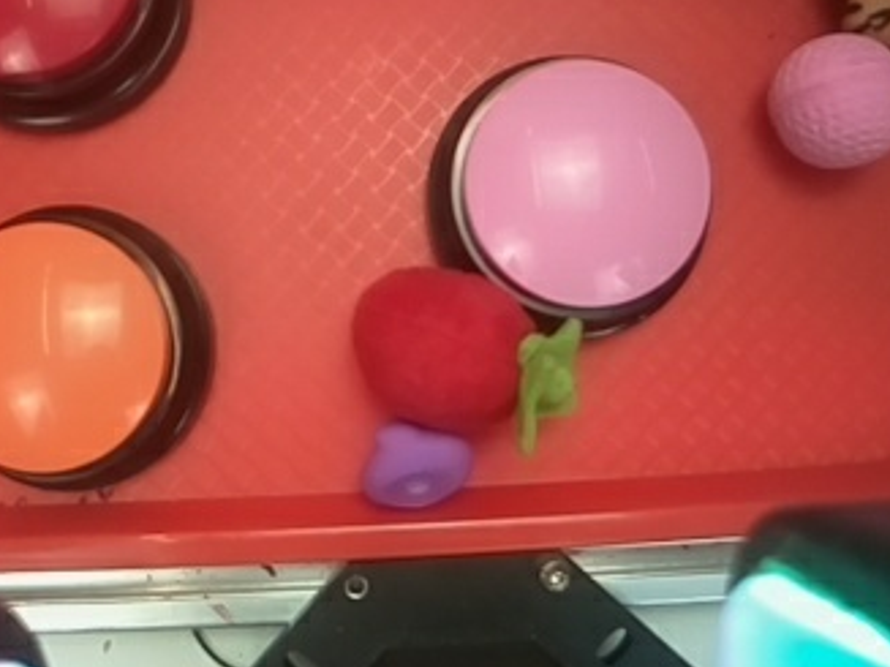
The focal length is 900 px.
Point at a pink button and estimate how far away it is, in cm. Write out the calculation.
Pixel: (583, 186)
Edge pixels: (476, 105), (687, 268)
Apparent span = √((687 - 476)² + (268 - 105)²) = 267 px
Physical span ≈ 7.6 cm
Depth = focal length × physical span / apparent span = 900 × 7.6 / 267 = 25.6 cm
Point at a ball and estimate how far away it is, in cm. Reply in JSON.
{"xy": [842, 104], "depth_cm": 26.3}
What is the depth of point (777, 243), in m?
0.291
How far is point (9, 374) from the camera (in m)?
0.244
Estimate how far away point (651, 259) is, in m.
0.254
